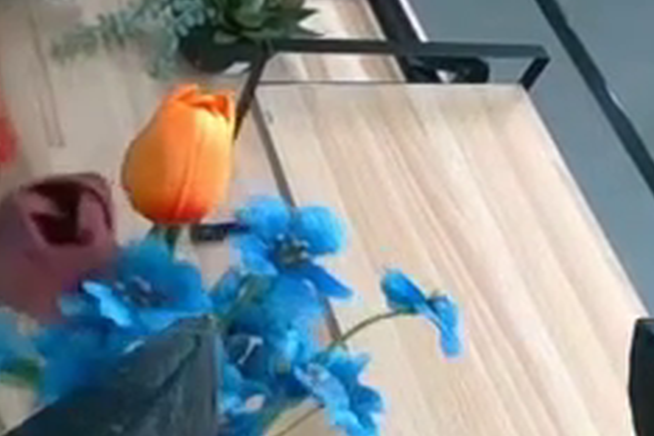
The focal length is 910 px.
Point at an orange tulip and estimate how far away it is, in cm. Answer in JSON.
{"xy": [183, 149], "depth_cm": 26.6}
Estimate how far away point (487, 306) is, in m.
0.487
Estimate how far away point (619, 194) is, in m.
2.221
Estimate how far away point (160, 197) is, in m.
0.268
